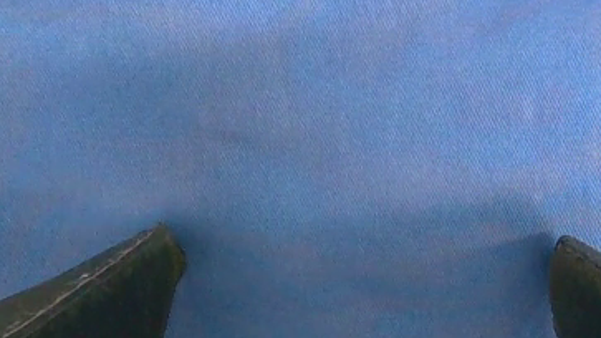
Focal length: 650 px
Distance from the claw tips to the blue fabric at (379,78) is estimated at 40 mm.
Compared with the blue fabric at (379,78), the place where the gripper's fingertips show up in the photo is lower.
